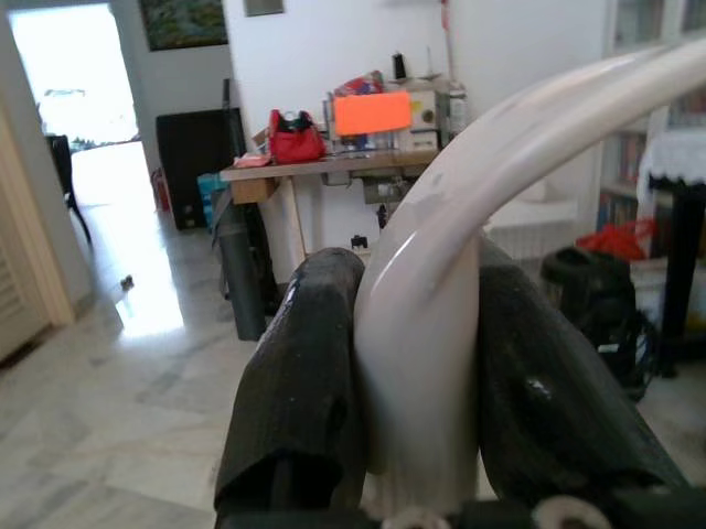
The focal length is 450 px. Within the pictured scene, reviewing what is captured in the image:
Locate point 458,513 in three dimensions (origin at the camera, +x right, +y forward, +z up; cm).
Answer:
(1.7, 7.4, -4.2)

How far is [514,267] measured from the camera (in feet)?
0.26

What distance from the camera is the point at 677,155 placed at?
3.498 ft

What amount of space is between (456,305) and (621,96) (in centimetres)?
5.4

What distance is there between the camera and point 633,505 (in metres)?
0.07

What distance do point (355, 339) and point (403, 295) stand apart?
11mm

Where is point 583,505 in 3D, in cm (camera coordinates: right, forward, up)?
(4.0, 7.7, -4.3)

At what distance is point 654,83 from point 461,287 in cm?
5.7

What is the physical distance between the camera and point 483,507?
7.5cm

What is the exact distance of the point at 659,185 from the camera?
111.5cm

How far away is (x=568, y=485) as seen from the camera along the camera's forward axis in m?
0.08

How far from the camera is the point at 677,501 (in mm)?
72

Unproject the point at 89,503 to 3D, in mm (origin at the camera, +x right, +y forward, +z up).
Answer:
(-614, 1038, -569)

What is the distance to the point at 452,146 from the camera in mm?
70

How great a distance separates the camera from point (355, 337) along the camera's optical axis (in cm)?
6.7

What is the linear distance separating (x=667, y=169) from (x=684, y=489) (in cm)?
126.2

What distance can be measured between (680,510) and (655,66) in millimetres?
75
